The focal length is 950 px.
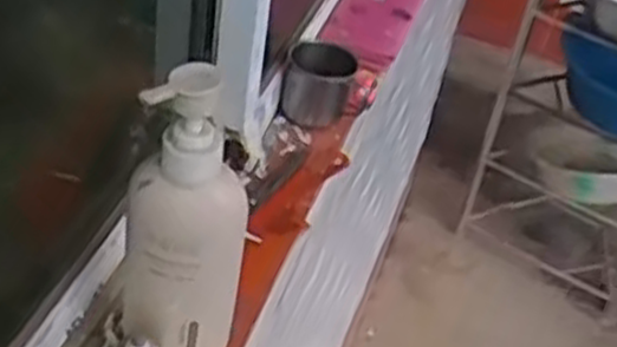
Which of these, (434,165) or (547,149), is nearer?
(547,149)

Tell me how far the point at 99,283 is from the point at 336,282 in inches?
26.79

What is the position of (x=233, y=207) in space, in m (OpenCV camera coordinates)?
(-0.046, 0.021, 0.583)

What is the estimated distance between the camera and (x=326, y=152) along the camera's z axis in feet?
2.94

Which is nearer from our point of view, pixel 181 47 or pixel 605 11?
pixel 181 47

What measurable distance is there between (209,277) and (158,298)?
0.04 m

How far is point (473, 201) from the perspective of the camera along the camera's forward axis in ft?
7.29

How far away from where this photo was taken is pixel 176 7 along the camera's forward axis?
822 millimetres

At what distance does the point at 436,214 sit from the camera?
2.22 metres

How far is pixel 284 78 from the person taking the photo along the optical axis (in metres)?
0.91

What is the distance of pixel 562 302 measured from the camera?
2.06 m

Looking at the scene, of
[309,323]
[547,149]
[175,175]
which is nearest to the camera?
[175,175]

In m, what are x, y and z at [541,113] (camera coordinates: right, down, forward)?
(0.488, -0.124, 2.006)

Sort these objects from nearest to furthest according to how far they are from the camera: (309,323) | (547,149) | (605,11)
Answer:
(309,323), (605,11), (547,149)

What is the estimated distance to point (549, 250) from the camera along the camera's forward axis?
7.012ft

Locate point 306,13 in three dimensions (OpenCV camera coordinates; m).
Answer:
(-0.002, -0.175, 1.048)

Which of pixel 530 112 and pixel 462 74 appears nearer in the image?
pixel 530 112

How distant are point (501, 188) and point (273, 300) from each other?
4.697ft

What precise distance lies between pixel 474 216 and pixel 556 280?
0.741ft

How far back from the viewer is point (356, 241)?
132.7 cm

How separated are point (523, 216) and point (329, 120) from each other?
1.32 m

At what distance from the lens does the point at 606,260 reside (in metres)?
2.10

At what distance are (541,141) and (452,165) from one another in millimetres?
395
